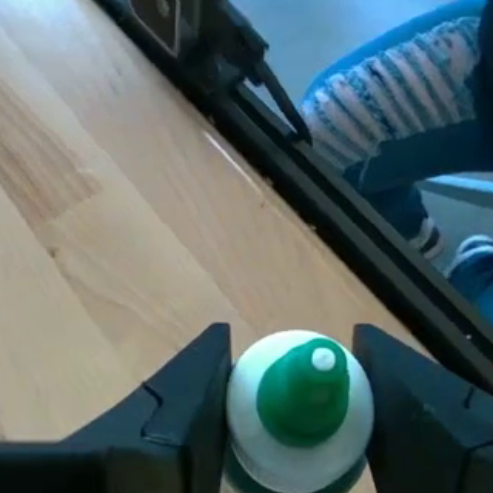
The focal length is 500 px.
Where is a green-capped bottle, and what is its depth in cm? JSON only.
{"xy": [298, 399], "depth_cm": 7.7}
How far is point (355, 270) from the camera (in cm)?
21.6
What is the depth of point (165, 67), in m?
0.256
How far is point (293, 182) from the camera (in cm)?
22.7
